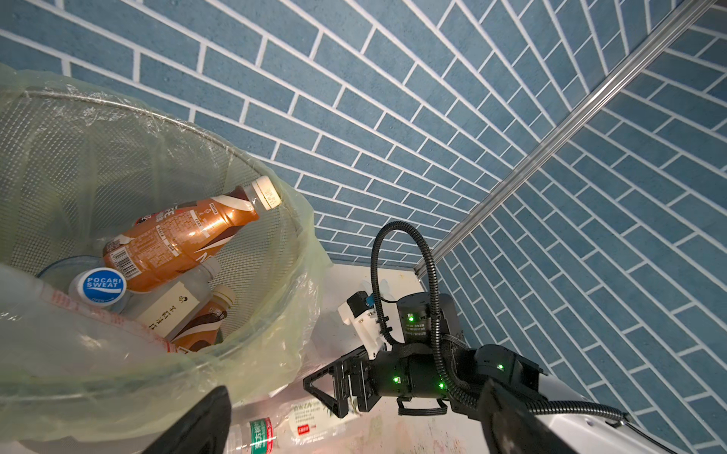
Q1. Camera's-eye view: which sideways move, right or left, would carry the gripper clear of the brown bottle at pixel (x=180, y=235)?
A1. Right

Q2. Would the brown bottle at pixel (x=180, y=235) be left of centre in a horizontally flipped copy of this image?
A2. No

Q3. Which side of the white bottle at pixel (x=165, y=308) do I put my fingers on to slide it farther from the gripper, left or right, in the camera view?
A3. Right

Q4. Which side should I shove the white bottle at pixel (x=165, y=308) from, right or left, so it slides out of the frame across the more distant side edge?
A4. Left

